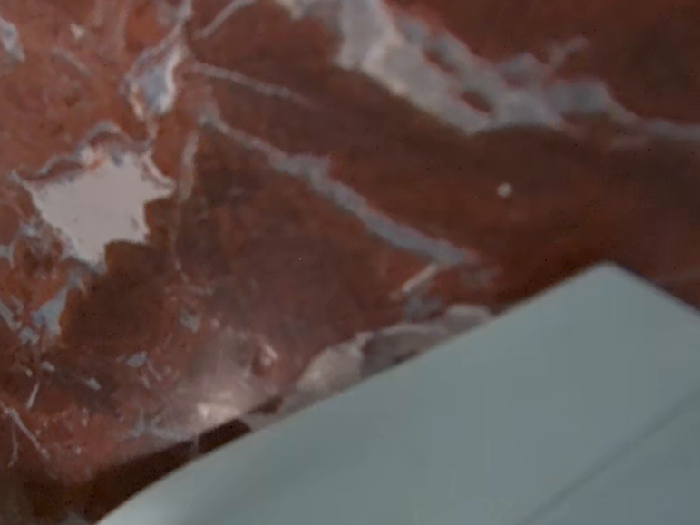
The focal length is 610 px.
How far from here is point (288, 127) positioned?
76mm

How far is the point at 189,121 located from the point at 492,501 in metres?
0.059

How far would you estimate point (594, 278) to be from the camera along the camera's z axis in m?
0.077

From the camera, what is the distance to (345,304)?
0.082 metres

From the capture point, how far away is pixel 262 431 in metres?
0.085

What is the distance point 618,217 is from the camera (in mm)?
76

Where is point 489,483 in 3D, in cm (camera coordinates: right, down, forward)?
(1.6, 2.6, 8.4)

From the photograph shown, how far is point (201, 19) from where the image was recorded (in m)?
0.073

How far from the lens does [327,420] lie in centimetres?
8.3

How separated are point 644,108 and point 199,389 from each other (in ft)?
0.193

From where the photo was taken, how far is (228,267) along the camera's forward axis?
0.082 meters

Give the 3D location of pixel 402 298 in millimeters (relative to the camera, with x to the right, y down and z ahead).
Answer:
(5, 4, 81)

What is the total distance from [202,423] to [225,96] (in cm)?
4.4

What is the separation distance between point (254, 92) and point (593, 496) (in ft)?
0.197

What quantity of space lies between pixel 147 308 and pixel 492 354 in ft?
0.146

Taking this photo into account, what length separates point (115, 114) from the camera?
3.05 inches

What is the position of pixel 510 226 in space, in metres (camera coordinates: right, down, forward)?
(0.016, -0.003, 0.077)

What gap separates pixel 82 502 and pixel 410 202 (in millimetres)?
72
